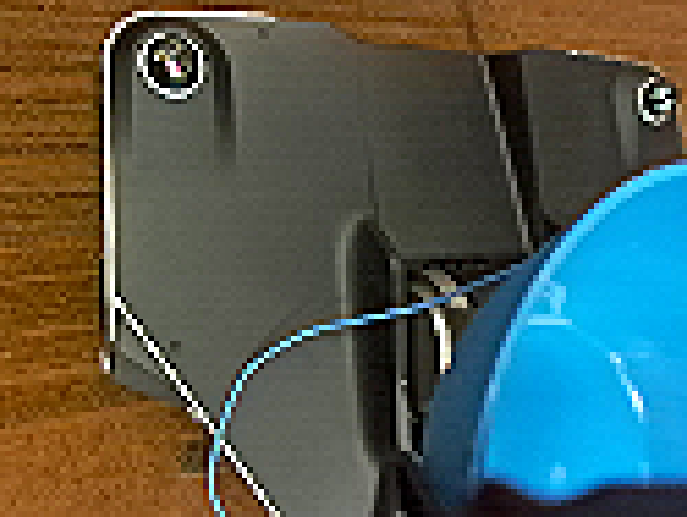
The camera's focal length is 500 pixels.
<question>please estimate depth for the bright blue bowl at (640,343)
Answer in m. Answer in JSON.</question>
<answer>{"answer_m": 0.179}</answer>
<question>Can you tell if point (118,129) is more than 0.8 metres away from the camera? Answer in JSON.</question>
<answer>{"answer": false}</answer>
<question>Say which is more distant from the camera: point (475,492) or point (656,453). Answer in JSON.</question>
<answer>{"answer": "point (656,453)"}</answer>
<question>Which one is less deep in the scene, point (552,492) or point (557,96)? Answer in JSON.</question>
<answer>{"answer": "point (552,492)"}</answer>
